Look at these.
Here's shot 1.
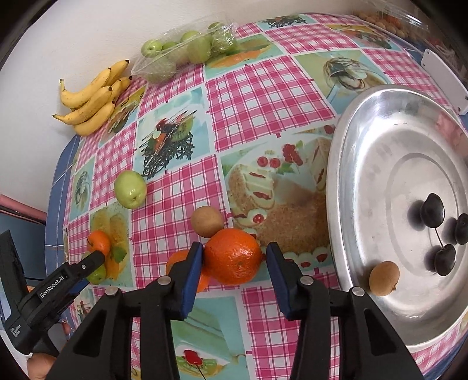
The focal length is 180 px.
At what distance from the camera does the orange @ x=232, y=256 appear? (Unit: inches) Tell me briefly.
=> Around 4.3 in.
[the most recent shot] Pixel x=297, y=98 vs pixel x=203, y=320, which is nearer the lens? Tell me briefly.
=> Should be pixel x=203, y=320.
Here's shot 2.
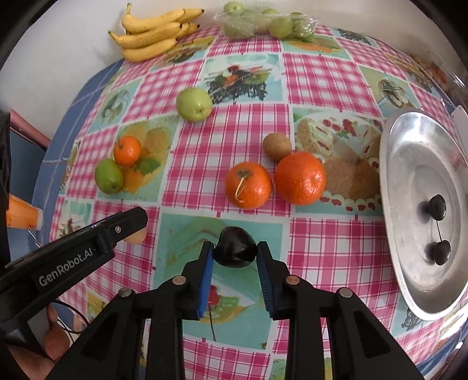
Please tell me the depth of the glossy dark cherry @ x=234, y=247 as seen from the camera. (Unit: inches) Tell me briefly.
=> The depth is 4.4 in.
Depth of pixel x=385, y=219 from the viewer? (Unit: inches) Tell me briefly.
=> Roughly 3.7 in from the viewpoint.
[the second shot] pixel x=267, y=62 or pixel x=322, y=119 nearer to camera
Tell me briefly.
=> Pixel x=322, y=119 is nearer the lens.
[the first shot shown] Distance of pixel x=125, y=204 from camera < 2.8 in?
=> no
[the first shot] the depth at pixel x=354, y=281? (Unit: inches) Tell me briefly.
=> The depth is 3.3 in.
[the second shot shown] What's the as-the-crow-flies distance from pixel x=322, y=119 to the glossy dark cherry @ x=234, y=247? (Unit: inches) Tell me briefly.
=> Roughly 6.1 in in a straight line.
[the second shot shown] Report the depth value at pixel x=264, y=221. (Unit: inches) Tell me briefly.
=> Roughly 5.8 in from the viewpoint.
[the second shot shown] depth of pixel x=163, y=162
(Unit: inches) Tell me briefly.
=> Somewhere near 7.2 in.
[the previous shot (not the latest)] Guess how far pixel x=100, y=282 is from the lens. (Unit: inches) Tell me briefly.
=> Roughly 6.9 in.
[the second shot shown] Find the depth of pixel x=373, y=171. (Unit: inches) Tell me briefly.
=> Pixel x=373, y=171 sits about 5.3 in away.
